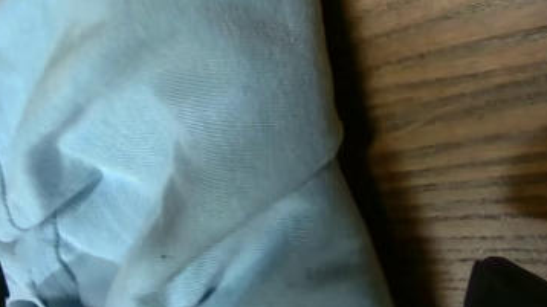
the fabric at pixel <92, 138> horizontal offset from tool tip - 41 mm left
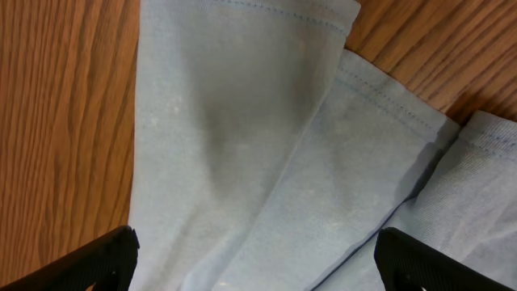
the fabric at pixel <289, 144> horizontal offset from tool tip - 19 mm right
